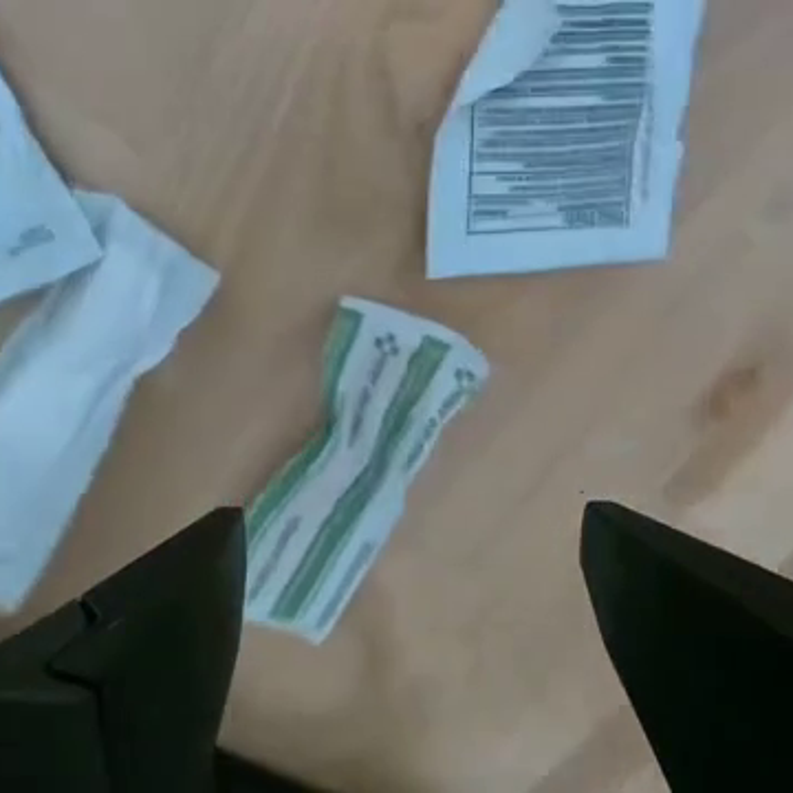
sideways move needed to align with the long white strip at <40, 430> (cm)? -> left: 7.0
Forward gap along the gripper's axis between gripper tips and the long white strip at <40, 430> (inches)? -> 1.3
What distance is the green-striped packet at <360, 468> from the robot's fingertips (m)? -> 0.051
